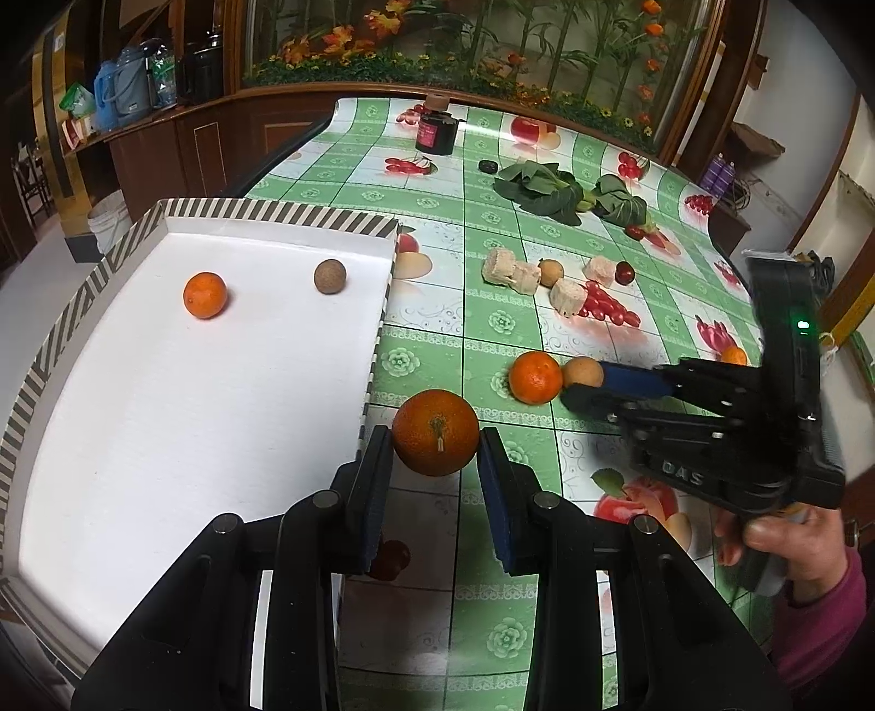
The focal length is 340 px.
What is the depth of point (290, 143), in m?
0.388
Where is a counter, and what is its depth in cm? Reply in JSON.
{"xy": [421, 350], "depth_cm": 21.3}
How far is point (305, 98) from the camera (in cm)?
89.2
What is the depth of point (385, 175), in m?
0.360
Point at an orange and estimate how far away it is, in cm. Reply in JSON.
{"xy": [436, 432], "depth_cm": 10.7}
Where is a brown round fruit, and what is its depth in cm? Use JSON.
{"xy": [330, 277], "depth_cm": 21.2}
